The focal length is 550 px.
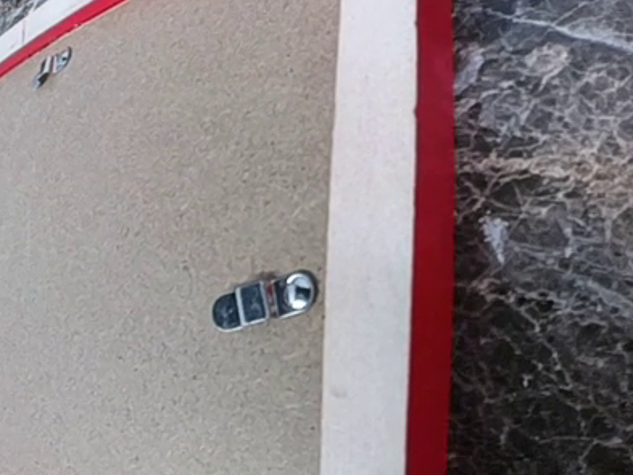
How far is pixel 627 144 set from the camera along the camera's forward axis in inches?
3.41

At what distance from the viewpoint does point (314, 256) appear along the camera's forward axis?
10.7cm

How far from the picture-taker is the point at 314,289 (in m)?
0.105

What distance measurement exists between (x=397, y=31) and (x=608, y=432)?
0.079 metres

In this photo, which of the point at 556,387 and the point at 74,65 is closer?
the point at 556,387

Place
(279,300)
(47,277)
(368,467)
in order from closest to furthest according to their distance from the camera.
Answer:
1. (368,467)
2. (279,300)
3. (47,277)

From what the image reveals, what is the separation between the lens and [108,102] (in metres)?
0.156

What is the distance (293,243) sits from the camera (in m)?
0.110

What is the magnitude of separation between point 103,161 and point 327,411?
0.104m

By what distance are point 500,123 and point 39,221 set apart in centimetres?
14.5

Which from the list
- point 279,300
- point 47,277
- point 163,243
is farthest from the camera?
point 47,277

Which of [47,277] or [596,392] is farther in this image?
[47,277]

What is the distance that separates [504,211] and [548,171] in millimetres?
11

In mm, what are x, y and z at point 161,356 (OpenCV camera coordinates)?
(-37, 28, 127)

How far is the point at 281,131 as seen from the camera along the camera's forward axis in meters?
0.116

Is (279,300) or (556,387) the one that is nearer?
(556,387)

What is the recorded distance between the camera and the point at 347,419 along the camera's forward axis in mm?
85

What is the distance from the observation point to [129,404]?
5.18 inches

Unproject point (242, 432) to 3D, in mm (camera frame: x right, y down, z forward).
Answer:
(-16, 41, 111)

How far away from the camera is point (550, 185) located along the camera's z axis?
94mm

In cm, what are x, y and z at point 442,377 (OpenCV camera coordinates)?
(2.2, 2.4, 9.2)

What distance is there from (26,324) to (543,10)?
0.567 feet

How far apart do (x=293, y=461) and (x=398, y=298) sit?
42mm
